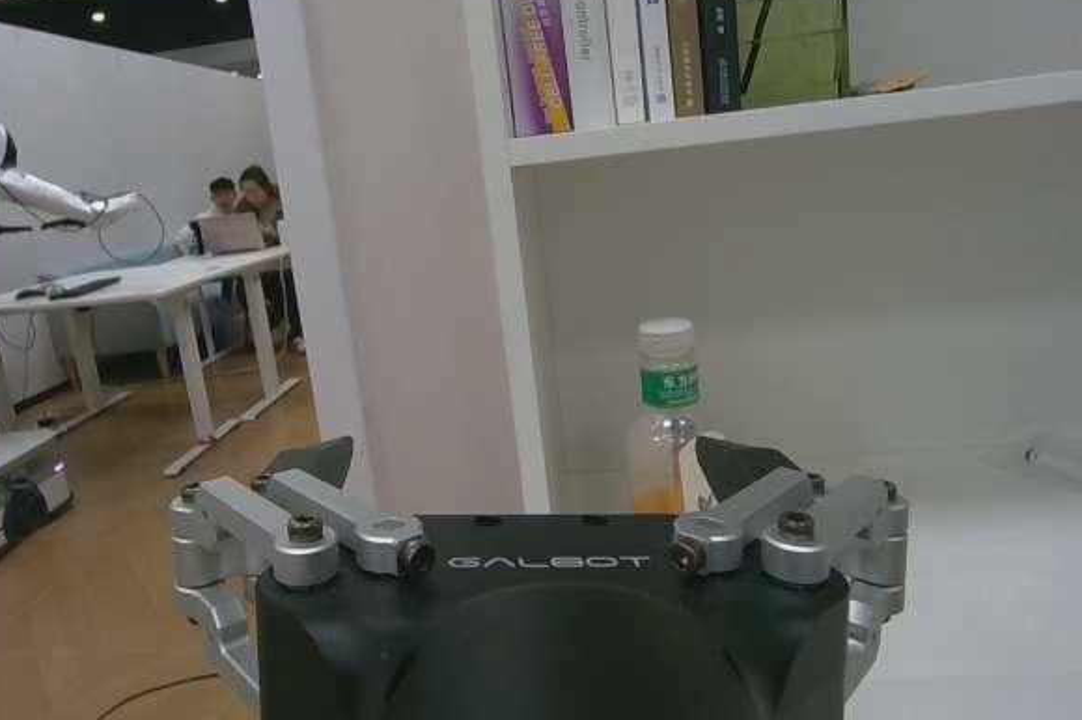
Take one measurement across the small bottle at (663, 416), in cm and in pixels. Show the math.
Physical span ≈ 3.6 cm
Opposite edges: (642, 414), (694, 419)
Span in pixels = √((694 − 642)² + (419 − 414)²) = 52 px
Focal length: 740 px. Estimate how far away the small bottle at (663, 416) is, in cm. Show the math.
Depth = focal length × physical span / span in pixels = 740 × 3.6 / 52 = 51.2 cm
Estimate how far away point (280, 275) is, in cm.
453.7
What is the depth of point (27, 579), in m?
2.21
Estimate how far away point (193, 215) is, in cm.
549.4
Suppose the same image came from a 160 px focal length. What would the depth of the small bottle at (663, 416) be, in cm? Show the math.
Depth = focal length × physical span / span in pixels = 160 × 3.6 / 52 = 11.1 cm
